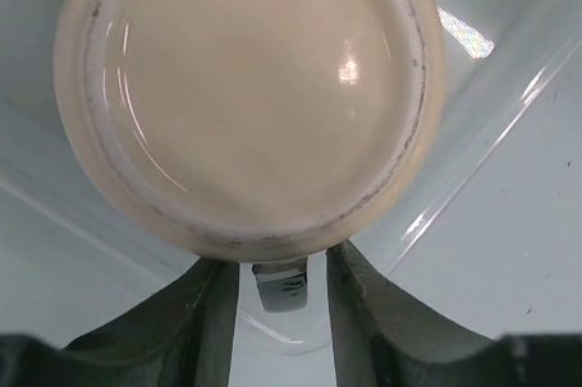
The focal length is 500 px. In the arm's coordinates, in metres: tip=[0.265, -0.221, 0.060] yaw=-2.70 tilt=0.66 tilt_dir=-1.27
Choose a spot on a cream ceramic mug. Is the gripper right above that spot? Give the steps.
Cream ceramic mug: at (250, 64)
Going straight down, the gripper lands at: (286, 242)
Offset right in the picture ≈ -0.010 m
Offset up in the picture ≈ 0.051 m
Picture right, in the arm's axes = (cos(yaw), sin(yaw)) = (cos(-2.70), sin(-2.70)) = (-0.904, -0.427)
Picture up, in the arm's axes = (-sin(yaw), cos(yaw)) = (0.427, -0.904)
Move = offset right × picture right + offset up × picture up = -0.010 × (-0.904, -0.427) + 0.051 × (0.427, -0.904) = (0.031, -0.042) m
Target = tip + move = (0.265, -0.221) + (0.031, -0.042) = (0.296, -0.263) m
Distance to move = √(0.031² + (-0.042)²) = 0.052 m
Lined up (within 0.02 m)? 0.052 ≥ 0.02, so no
